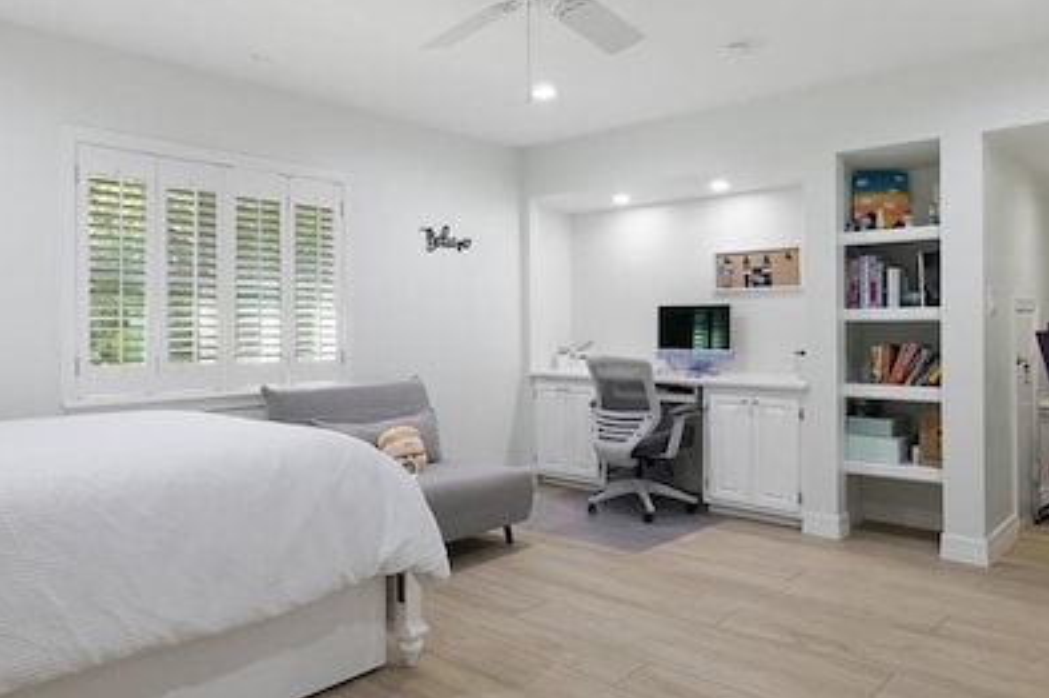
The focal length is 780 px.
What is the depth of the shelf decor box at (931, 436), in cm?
433.2
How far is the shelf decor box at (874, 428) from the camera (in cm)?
451.2
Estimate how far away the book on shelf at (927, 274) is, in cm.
435.9
